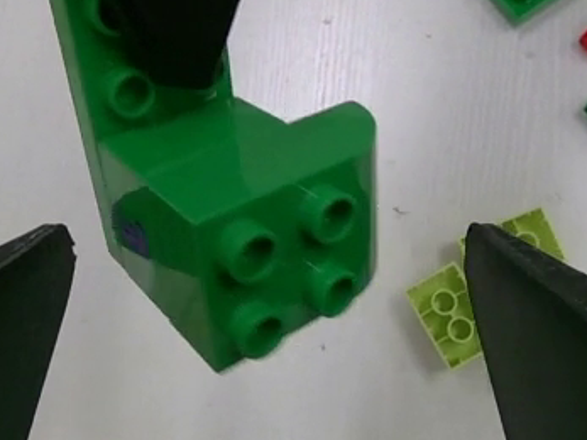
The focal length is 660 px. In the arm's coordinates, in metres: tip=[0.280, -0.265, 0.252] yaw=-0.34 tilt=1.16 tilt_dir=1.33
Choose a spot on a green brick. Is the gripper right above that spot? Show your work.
Green brick: pixel (234, 209)
Where the gripper would land: (262, 238)
Offset right in the picture: about 0.009 m (as if seen from straight overhead; perspective puts the point's pixel left of the landing spot)
Offset up in the picture: about -0.003 m
Picture right, in the arm's axes = (cos(yaw), sin(yaw)) = (cos(-0.34), sin(-0.34)) = (0.943, -0.333)
Picture up, in the arm's axes = (-sin(yaw), cos(yaw)) = (0.333, 0.943)
Move = offset right * picture right + offset up * picture up = 0.009 * (0.943, -0.333) + (-0.003) * (0.333, 0.943) = (0.007, -0.006) m
New position = tip + move = (0.280, -0.265) + (0.007, -0.006) = (0.287, -0.271) m
Length of the move = sqrt(0.007^2 + (-0.006)^2) = 0.009 m
Lined up (within 0.02 m)? 0.009 < 0.02, so yes
